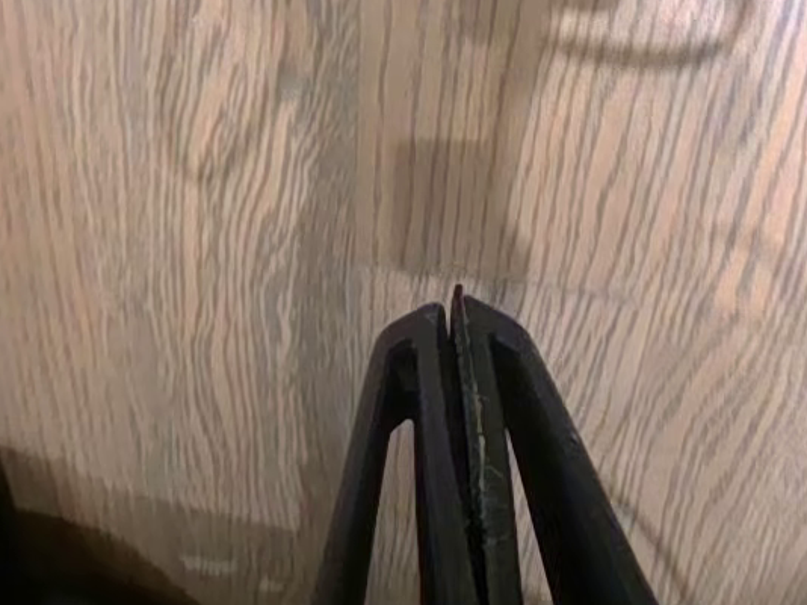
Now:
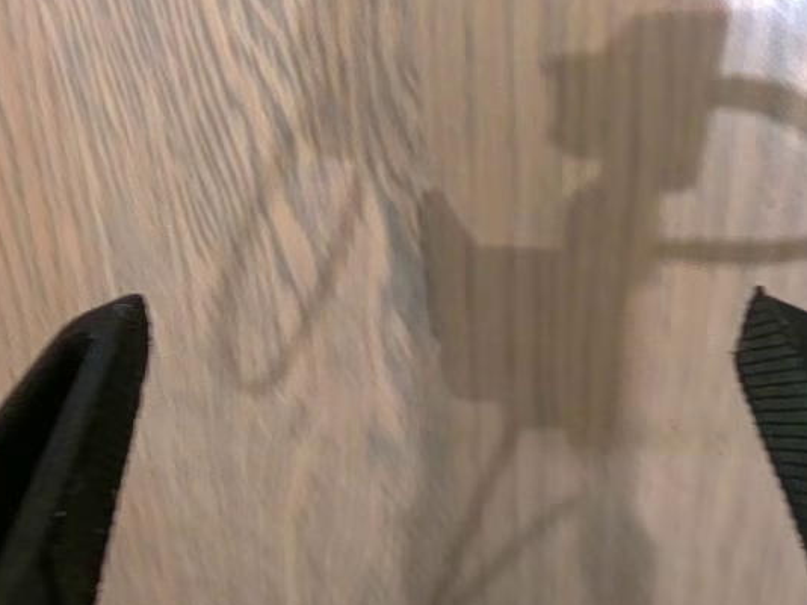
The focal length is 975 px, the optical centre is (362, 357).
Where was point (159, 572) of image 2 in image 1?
[58, 219]
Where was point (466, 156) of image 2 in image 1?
out of view
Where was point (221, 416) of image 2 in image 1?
[132, 41]
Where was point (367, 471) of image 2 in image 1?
[275, 106]
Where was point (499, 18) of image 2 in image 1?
out of view
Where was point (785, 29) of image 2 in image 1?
out of view
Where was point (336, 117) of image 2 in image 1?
out of view
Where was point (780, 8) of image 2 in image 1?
out of view
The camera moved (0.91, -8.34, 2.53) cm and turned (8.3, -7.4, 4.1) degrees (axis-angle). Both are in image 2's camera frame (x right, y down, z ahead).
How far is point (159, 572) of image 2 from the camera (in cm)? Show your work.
Same point in image 1: (58, 219)
Lens distortion: small
With the camera's turn undone = (58, 219) rotated by (-8.3, 7.4, -4.1) degrees = (190, 380)
Parallax in y = 380 - 572 = -192 px
Pixels from centre = 380 - 357 = 23 px
Depth = (focal length * move down - pixels from centre * move ahead) / parallax = (975 * (-8.34) - 23 * 2.53) / (-192) = (-8131.5 - 58.19) / (-192) = -8189.69 / (-192) = 42.7 cm
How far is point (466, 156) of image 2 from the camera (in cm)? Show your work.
Same point in image 1: out of view, so can't triangulate
Estimated depth ≈ 29.9 cm
